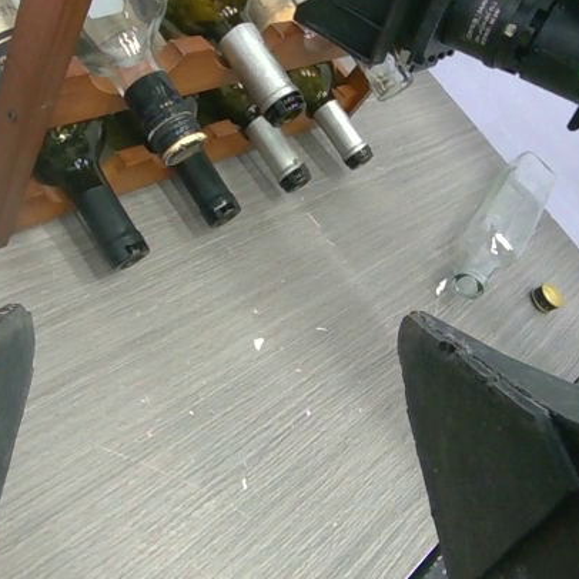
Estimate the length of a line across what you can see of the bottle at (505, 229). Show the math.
Actual size: about 5.9 cm
Endpoints: (476, 211), (527, 244)
Size in pixels = sqrt((527 - 476)^2 + (244 - 211)^2) = 61 px
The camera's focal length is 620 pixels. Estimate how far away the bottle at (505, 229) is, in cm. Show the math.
Distance from the camera = focal length * actual size / size in pixels = 620 * 5.9 / 61 = 60.0 cm
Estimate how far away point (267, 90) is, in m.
0.398
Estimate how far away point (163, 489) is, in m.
0.382
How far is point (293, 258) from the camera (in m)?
0.537
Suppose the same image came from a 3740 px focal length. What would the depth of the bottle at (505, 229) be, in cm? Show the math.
Distance from the camera = focal length * actual size / size in pixels = 3740 * 5.9 / 61 = 361.7 cm
